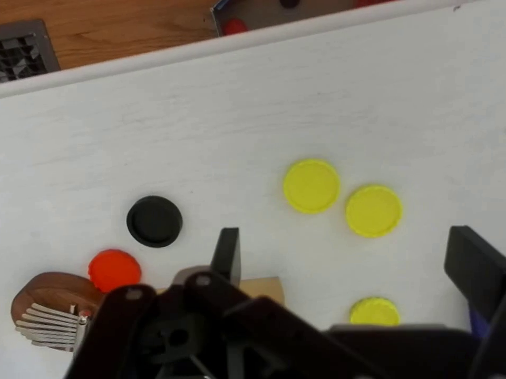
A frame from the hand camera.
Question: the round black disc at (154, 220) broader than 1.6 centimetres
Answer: Yes.

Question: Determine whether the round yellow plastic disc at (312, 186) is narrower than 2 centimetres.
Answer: No.

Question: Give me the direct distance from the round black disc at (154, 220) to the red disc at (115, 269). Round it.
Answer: About 5 centimetres.

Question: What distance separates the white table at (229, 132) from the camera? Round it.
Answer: About 21 centimetres.

